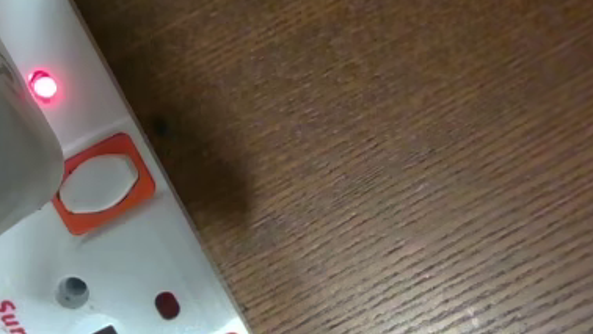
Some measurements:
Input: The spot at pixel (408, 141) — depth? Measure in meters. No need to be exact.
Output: Around 0.15 meters.
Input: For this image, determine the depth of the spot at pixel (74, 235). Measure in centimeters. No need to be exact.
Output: Close to 10 centimeters.
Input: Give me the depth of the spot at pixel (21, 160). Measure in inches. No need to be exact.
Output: Somewhere near 3 inches.
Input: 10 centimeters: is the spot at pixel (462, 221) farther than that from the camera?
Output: Yep
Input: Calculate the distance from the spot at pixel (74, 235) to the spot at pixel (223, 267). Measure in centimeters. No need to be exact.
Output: 5 centimeters or so.
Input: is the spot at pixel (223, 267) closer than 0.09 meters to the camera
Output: Nope
